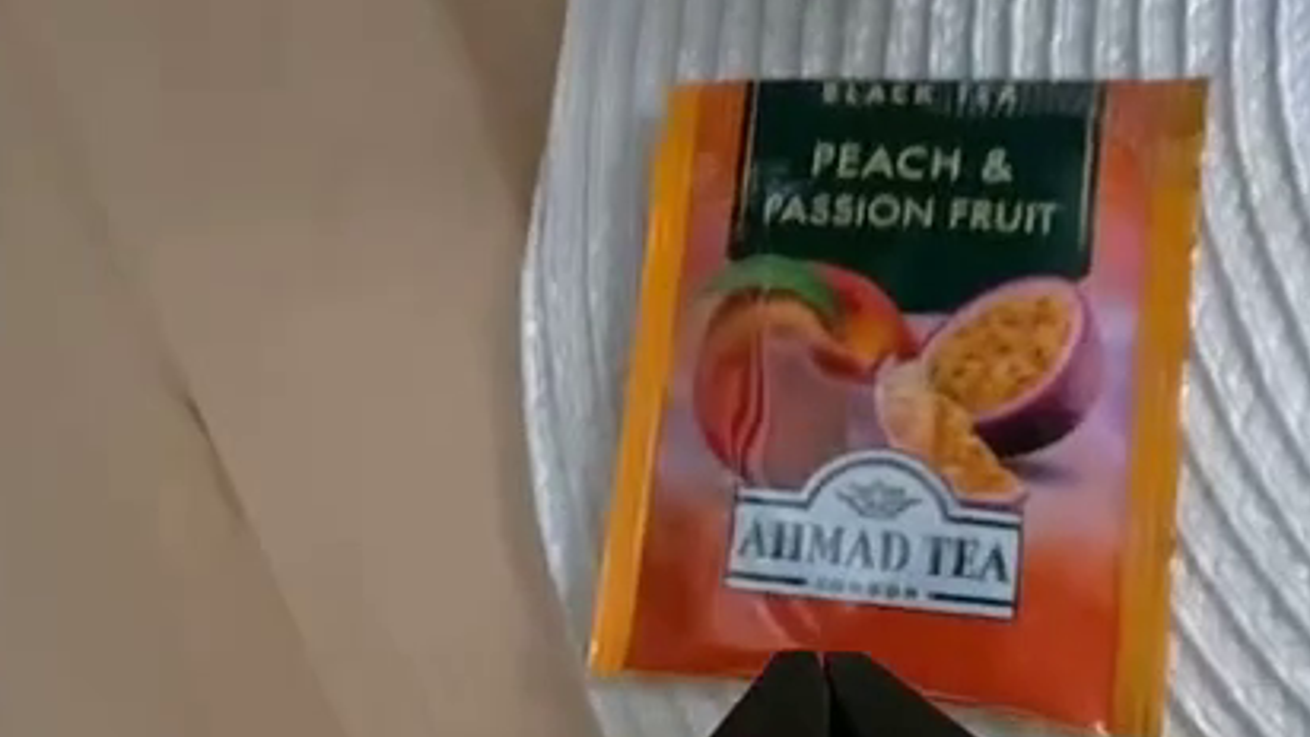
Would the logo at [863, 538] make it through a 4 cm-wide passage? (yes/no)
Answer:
Yes.
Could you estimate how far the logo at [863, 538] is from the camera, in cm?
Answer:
I'd estimate 11.5 cm.
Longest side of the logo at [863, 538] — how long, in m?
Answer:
close to 0.031 m
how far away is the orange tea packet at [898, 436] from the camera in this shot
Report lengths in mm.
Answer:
Maybe 116 mm.
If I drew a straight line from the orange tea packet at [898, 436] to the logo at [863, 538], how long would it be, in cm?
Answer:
Best guess: 1.2 cm.
